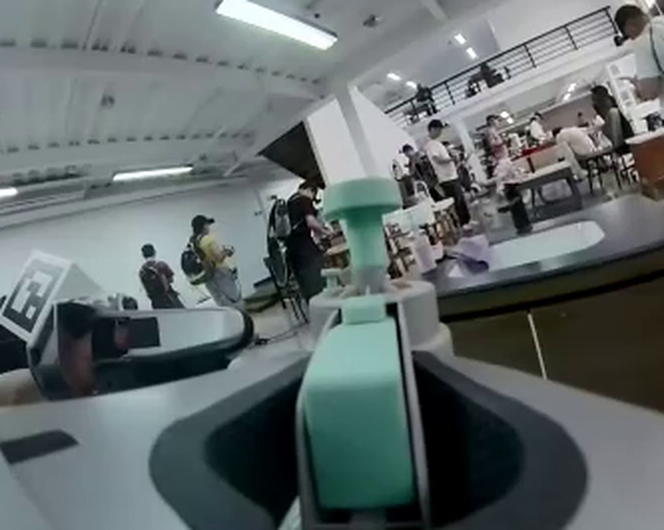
**Find the depth of the spot at (318, 114). Report lengths in m.**
4.25 m

**Guess how far the spot at (152, 140) is from the lens. Report lengths in m.**
3.62 m

**Depth of the spot at (361, 8) from the viewer in m?**
2.23 m

